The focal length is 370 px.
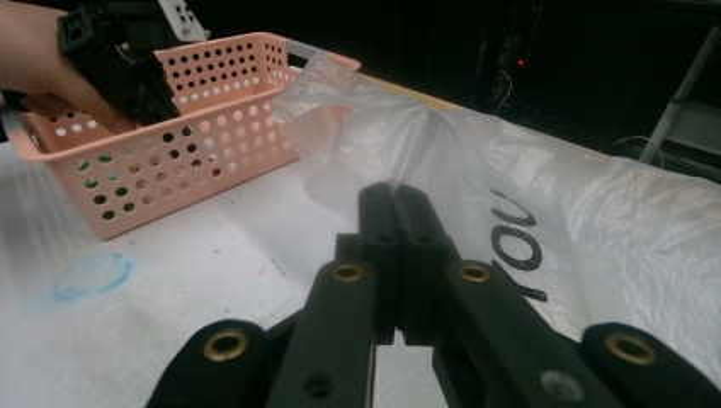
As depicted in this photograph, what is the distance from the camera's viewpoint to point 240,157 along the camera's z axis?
335 mm

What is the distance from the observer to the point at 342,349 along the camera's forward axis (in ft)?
0.172

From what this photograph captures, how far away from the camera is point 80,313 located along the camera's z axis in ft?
0.778

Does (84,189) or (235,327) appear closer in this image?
(235,327)

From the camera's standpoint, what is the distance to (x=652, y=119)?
1.371m

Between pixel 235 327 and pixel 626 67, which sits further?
pixel 626 67

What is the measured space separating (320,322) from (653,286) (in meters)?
0.278

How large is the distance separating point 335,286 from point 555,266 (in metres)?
0.249

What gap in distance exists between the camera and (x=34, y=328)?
0.229 m

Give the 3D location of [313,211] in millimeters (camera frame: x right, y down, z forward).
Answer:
(-40, 7, 319)

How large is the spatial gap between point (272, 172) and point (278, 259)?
12.2cm

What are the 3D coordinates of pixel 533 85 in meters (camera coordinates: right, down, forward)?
(0.852, -0.579, 1.813)

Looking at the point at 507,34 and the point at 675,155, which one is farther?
the point at 507,34

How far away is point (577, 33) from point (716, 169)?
740 mm

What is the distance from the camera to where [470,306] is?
6.2cm

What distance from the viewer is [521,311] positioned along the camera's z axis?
6.0 centimetres

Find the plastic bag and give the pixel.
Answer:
(597, 211)

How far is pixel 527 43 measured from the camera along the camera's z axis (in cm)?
179.2
